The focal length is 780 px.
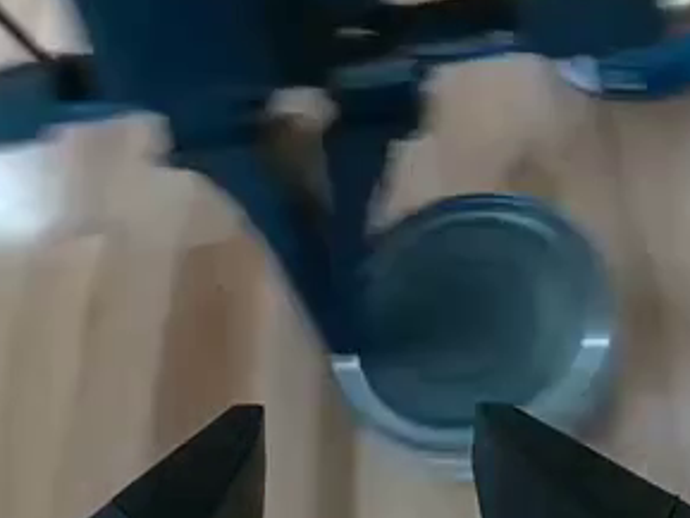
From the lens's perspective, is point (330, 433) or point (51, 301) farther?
point (51, 301)

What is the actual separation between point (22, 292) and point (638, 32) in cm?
28.9

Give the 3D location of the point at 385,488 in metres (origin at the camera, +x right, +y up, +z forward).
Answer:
(0.013, -0.073, 0.244)

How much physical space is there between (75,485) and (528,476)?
247 millimetres

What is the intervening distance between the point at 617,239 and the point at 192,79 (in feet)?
0.505

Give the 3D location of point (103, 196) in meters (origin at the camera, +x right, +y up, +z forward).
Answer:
(-0.117, 0.030, 0.371)

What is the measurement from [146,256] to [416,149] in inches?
4.96

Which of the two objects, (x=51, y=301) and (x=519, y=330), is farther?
(x=51, y=301)

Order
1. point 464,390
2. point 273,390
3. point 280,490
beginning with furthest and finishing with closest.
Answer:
point 273,390, point 280,490, point 464,390

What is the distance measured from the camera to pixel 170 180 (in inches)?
14.11

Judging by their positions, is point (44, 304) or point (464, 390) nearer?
point (464, 390)

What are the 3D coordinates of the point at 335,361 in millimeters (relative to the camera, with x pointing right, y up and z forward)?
(-3, -31, 234)

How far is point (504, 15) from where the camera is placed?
19.0 cm

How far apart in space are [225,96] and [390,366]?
0.315ft

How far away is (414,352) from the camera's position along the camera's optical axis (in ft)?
0.769

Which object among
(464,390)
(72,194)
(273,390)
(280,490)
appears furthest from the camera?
(72,194)

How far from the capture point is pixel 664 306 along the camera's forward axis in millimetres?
242

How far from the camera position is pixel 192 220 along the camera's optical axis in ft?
1.114

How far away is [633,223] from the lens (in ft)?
0.856

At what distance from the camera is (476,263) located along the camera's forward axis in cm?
24.4

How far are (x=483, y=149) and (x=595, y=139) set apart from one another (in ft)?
0.134

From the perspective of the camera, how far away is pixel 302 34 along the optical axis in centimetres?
17.8

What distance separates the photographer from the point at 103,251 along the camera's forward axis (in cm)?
35.1
